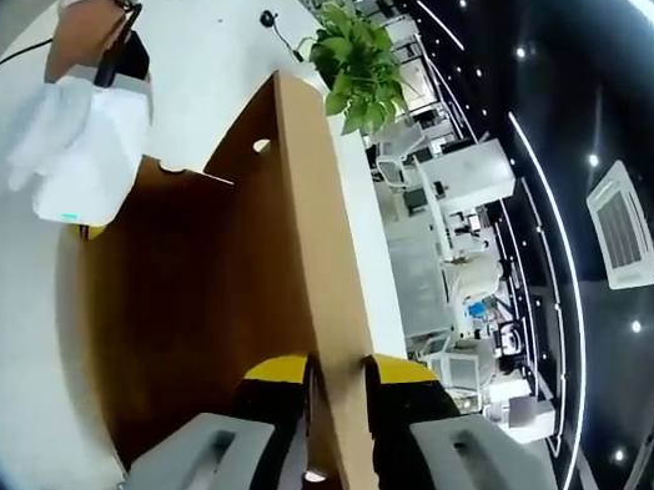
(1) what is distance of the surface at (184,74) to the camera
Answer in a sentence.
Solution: The camera sees the surface at (184,74) at a depth of 34.9 centimeters.
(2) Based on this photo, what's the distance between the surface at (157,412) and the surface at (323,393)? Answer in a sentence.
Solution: In the real scene, the surface at (157,412) and the surface at (323,393) are separated by 23.0 centimeters, point to point.
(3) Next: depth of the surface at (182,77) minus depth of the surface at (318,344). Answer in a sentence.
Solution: The surface at (182,77) sits deeper in the scene than the surface at (318,344), by 23.6 centimeters.
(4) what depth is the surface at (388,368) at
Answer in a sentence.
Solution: The depth of the surface at (388,368) is 9.5 centimeters.
